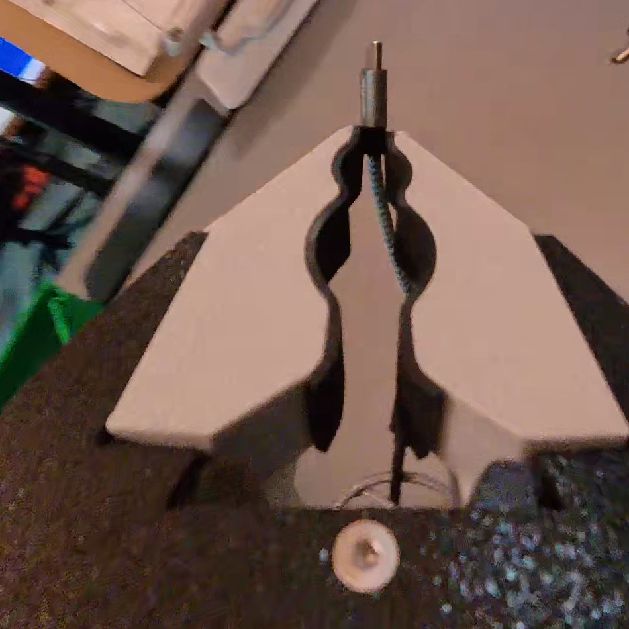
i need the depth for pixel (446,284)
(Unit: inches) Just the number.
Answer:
3.4
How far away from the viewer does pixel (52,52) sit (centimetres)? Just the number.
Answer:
40.7
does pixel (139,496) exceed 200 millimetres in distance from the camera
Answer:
No
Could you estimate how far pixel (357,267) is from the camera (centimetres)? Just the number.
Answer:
33.3
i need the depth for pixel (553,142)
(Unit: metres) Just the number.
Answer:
0.251
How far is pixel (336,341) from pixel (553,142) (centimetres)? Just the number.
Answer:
23.0
